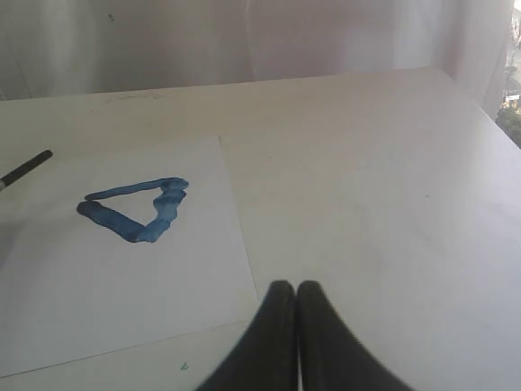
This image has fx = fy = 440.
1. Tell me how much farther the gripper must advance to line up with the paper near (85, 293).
Along the gripper's pointing direction, the paper lies ahead of the fingertips by 206 mm.
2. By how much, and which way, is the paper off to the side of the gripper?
The left/right displacement of the paper relative to the tool tip is 159 mm to the left.
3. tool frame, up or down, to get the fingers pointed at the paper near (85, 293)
In the gripper's own frame, the vertical direction toward the paper near (85, 293) is down.
